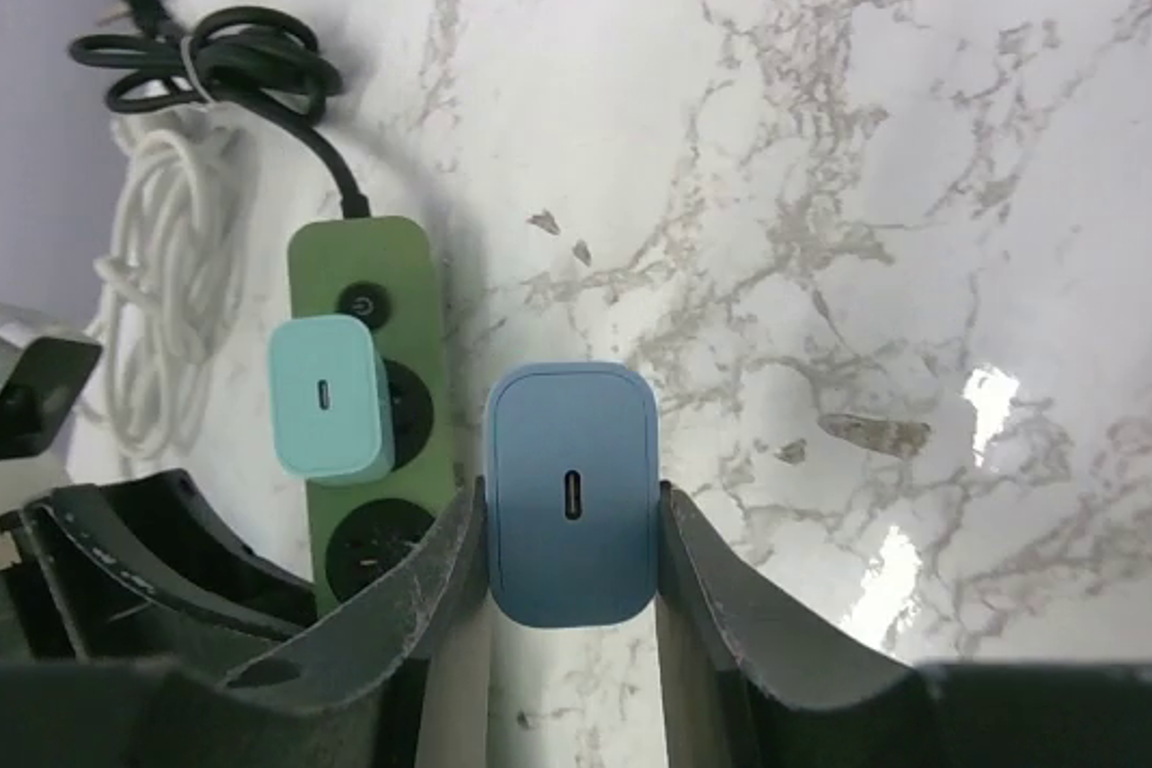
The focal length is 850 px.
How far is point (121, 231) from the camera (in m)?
0.41
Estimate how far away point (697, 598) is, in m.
0.09
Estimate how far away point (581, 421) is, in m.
0.13
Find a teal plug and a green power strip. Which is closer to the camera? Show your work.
Teal plug: at (326, 376), depth ≈ 22.4 cm
Green power strip: at (369, 270), depth ≈ 27.1 cm
Comparison: 22.4 < 27.1
Closer to the camera: teal plug
